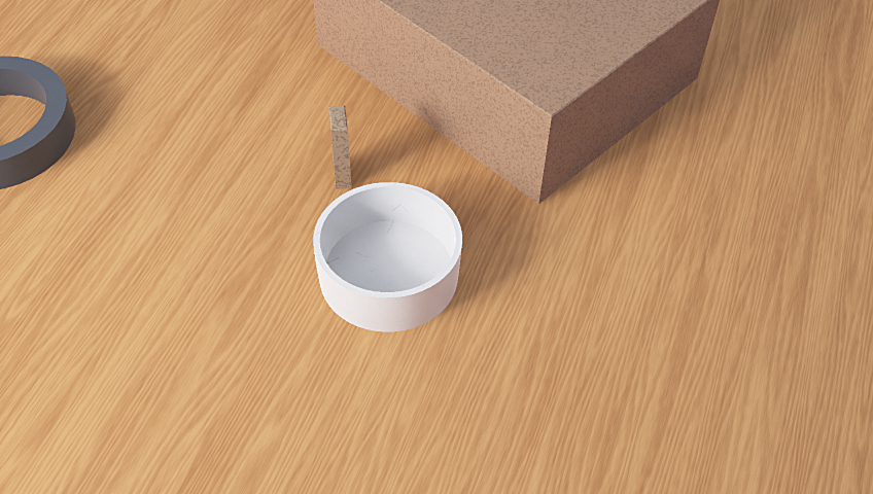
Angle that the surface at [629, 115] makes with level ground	90°
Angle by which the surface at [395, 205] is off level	88°
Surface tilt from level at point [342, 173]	90°
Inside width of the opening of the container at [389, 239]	78 millimeters
